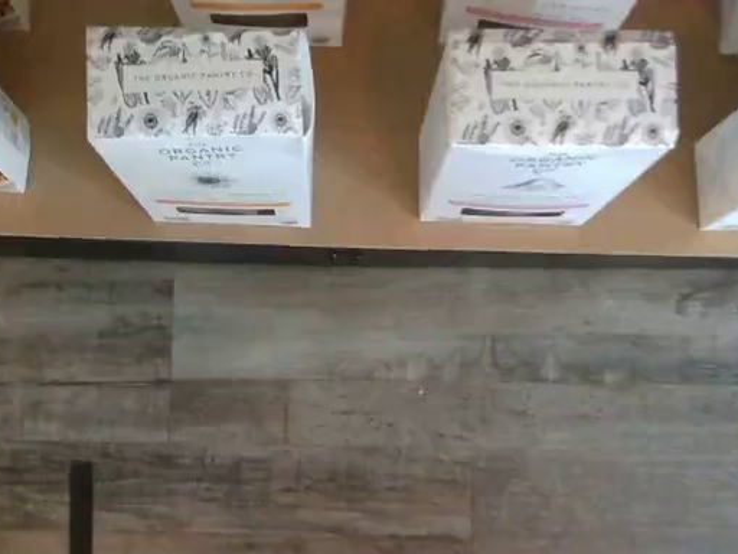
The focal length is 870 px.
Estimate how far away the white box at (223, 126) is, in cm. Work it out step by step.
Real size ≈ 12.3 cm
Edges: (88, 124), (313, 128)
Size in the image = √((313 − 88)² + (128 − 124)²) = 225 px
Distance = focal length × real size / size in the image = 870 × 12.3 / 225 = 47.6 cm
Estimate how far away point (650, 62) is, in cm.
46.7
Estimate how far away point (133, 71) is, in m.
0.476
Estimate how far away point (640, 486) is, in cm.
69.4
